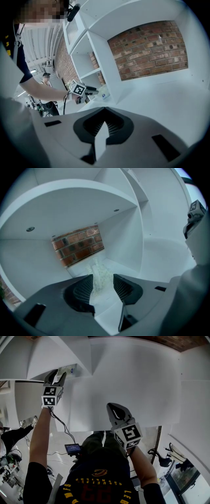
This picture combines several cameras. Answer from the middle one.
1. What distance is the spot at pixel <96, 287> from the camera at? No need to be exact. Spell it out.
seven inches
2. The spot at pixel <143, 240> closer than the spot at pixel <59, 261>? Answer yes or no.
yes
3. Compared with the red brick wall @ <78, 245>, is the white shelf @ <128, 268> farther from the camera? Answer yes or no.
no
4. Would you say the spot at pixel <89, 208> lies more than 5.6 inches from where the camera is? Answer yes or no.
no
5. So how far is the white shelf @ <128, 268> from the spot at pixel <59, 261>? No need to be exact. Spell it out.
thirteen inches
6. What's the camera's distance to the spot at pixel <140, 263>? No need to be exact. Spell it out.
seven inches
